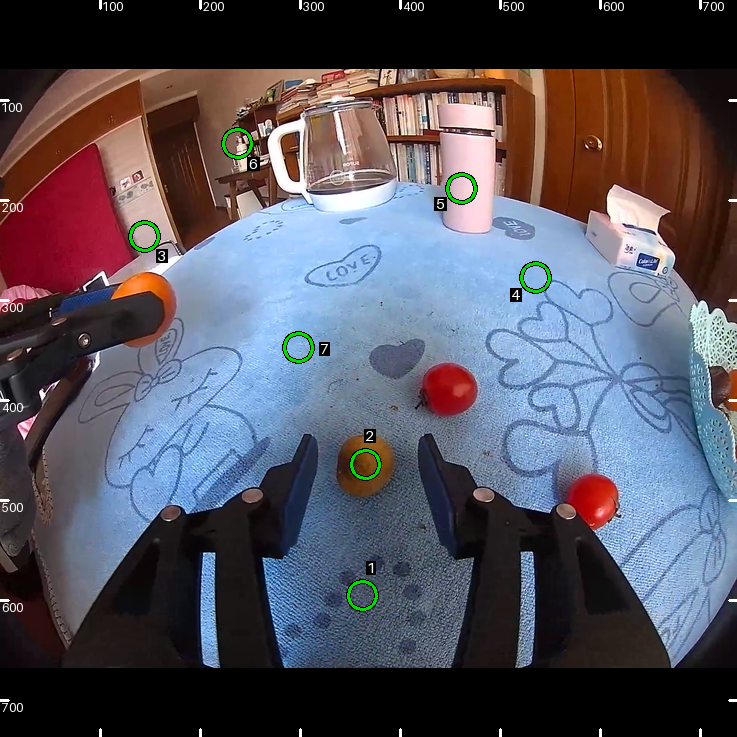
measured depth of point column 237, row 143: 191.6 centimetres
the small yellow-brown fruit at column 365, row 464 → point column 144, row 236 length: 388.9 centimetres
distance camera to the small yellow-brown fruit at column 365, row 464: 11.3 centimetres
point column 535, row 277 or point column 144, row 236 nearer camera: Point column 535, row 277
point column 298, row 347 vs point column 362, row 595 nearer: Point column 362, row 595
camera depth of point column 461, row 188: 26.0 centimetres
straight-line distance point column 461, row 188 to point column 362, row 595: 36.2 centimetres
